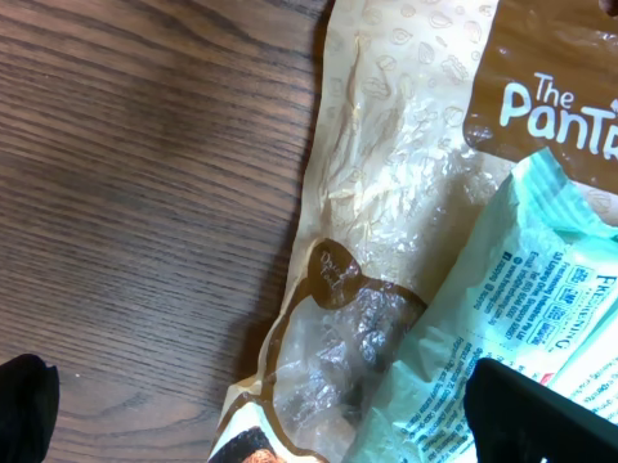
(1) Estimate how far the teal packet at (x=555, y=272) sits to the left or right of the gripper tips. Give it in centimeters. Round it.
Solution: Best guess: 7 centimeters to the right.
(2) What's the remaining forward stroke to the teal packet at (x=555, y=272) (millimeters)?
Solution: Close to 7 millimeters.
